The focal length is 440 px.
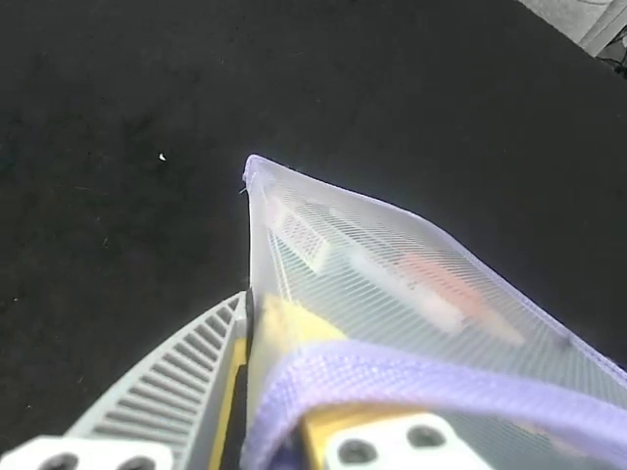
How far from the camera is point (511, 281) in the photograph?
28.8 cm

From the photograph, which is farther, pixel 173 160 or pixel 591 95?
pixel 591 95

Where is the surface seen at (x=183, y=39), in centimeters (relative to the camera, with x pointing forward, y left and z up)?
(26.8, 7.1, 11.3)

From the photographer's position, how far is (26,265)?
0.778ft

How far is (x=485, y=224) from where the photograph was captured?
0.290 metres

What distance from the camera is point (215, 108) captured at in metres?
0.267

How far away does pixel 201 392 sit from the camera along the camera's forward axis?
0.307 feet

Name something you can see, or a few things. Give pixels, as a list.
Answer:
- mesh pouch (392, 274)

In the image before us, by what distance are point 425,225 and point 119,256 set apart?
182 millimetres

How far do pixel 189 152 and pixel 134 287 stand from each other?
0.272 feet

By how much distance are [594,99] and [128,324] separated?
1.108 feet

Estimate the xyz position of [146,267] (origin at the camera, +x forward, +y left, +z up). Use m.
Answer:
(0.248, 0.086, -0.022)

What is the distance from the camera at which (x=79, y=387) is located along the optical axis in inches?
9.24

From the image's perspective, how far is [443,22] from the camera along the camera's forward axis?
300 millimetres

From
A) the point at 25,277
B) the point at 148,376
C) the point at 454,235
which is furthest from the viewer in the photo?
the point at 454,235

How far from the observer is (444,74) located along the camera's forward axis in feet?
0.973

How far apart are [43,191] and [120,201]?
40mm

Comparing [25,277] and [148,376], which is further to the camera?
[25,277]
